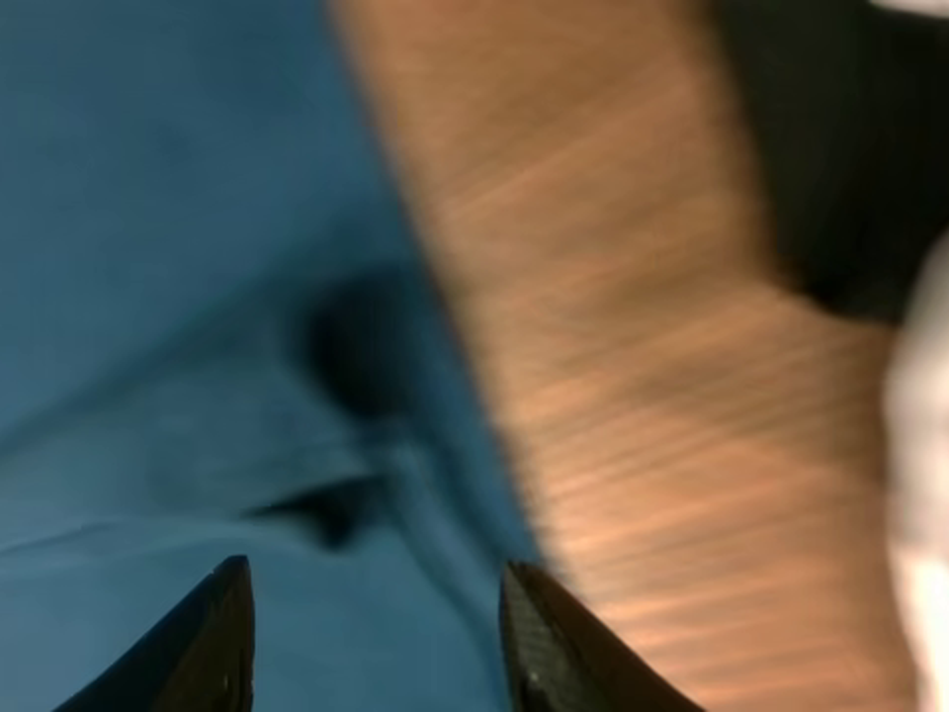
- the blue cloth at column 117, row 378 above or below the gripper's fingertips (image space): above
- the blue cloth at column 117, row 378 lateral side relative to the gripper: left
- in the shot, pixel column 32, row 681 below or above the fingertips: below
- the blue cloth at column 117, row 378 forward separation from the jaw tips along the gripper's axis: 3.6 in
